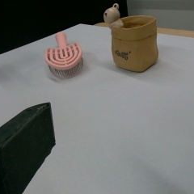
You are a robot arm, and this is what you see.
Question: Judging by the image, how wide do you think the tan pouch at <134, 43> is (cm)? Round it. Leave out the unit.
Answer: 8

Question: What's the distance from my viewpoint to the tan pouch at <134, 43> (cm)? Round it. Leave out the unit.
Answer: 27

